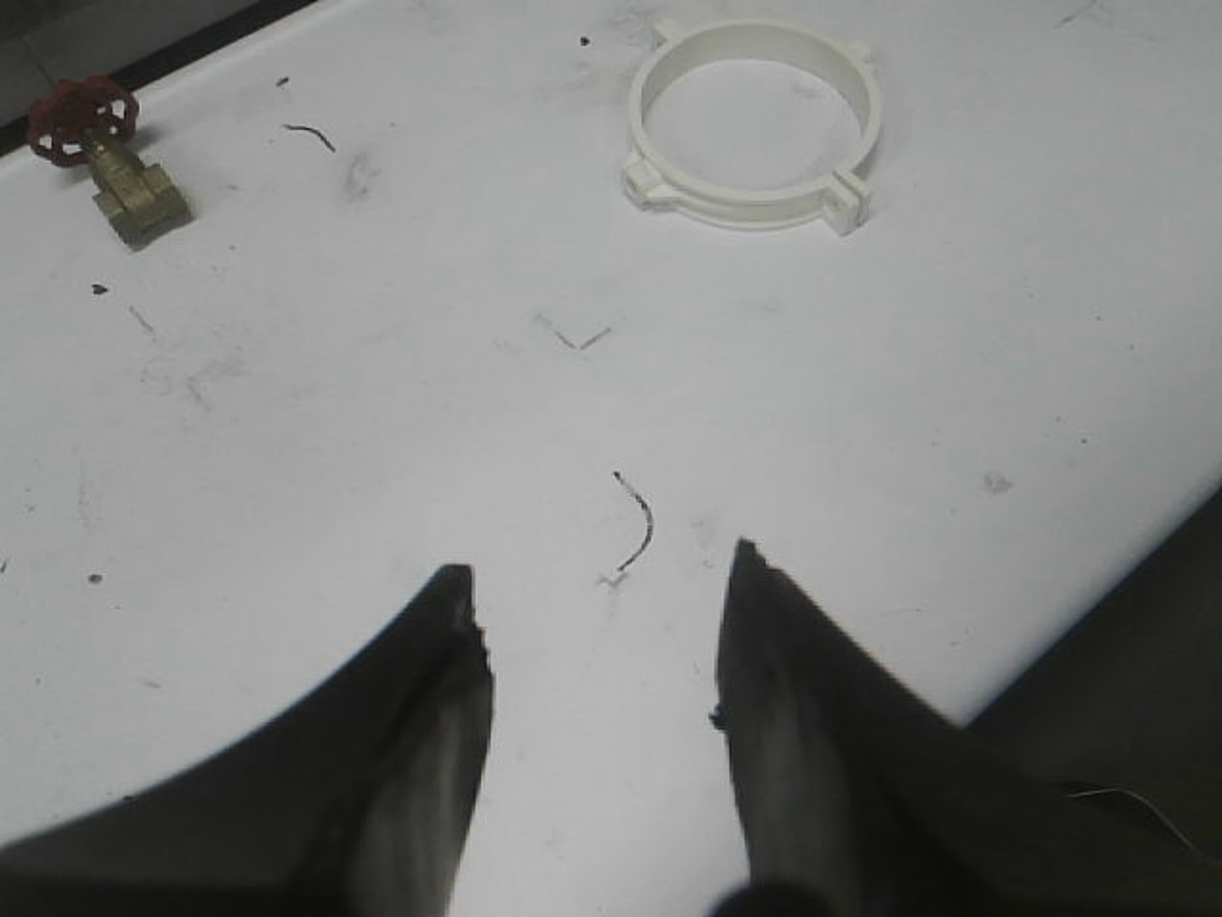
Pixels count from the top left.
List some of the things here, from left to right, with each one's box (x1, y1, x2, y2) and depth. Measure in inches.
- brass valve: [27, 76, 191, 246]; 17.6 in
- white plastic ring: [622, 19, 882, 235]; 16.4 in

